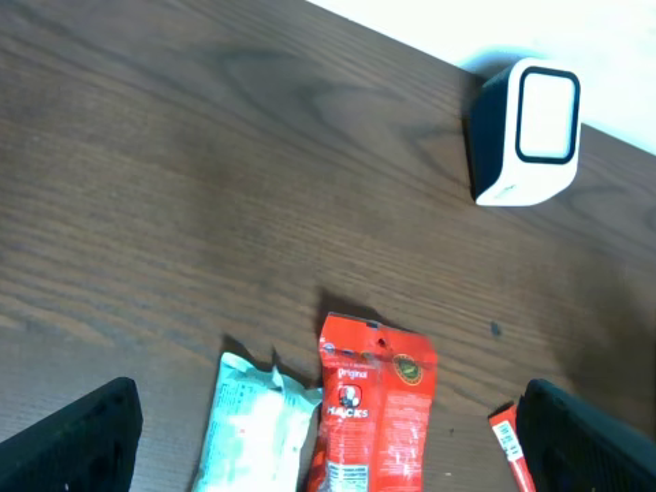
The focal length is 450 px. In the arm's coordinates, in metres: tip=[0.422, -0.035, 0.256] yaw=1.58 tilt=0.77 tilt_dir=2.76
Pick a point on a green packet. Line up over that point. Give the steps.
Green packet: pixel (263, 402)
Spot straight below the gripper: (201, 369)
Error right in the picture: about 0.042 m
Error up in the picture: about -0.022 m
Picture right, in the arm's axes = (cos(yaw), sin(yaw)) = (cos(1.58), sin(1.58)) = (-0.009, 1.000)
Picture up, in the arm's axes = (-sin(yaw), cos(yaw)) = (-1.000, -0.009)
Move = error right * picture right + error up * picture up = 0.042 * (-0.009, 1.000) + (-0.022) * (-1.000, -0.009) = (0.022, 0.042) m
Goal = tip + move = (0.422, -0.035) + (0.022, 0.042) = (0.444, 0.007) m
Distance to move = sqrt(0.022^2 + 0.042^2) = 0.047 m
Lined up already (within 0.02 m)? 0.047 >= 0.02, so no
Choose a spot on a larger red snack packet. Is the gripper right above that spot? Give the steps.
Larger red snack packet: pixel (379, 357)
Spot straight below the gripper: (201, 369)
Error right in the picture: about 0.134 m
Error up in the picture: about 0.010 m
Picture right, in the arm's axes = (cos(yaw), sin(yaw)) = (cos(1.58), sin(1.58)) = (-0.009, 1.000)
Picture up, in the arm's axes = (-sin(yaw), cos(yaw)) = (-1.000, -0.009)
Move = error right * picture right + error up * picture up = 0.134 * (-0.009, 1.000) + 0.010 * (-1.000, -0.009) = (-0.011, 0.134) m
Goal = tip + move = (0.422, -0.035) + (-0.011, 0.134) = (0.411, 0.099) m
Distance to move = sqrt((-0.011)^2 + 0.134^2) = 0.134 m
Lined up (within 0.02 m)? 0.134 >= 0.02, so no
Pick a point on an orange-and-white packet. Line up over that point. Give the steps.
Orange-and-white packet: pixel (503, 421)
Spot straight below the gripper: (201, 369)
Error right in the picture: about 0.276 m
Error up in the picture: about -0.049 m
Picture right, in the arm's axes = (cos(yaw), sin(yaw)) = (cos(1.58), sin(1.58)) = (-0.009, 1.000)
Picture up, in the arm's axes = (-sin(yaw), cos(yaw)) = (-1.000, -0.009)
Move = error right * picture right + error up * picture up = 0.276 * (-0.009, 1.000) + (-0.049) * (-1.000, -0.009) = (0.047, 0.276) m
Goal = tip + move = (0.422, -0.035) + (0.047, 0.276) = (0.469, 0.241) m
Distance to move = sqrt(0.047^2 + 0.276^2) = 0.280 m
Lined up already (within 0.02 m)? 0.280 >= 0.02, so no
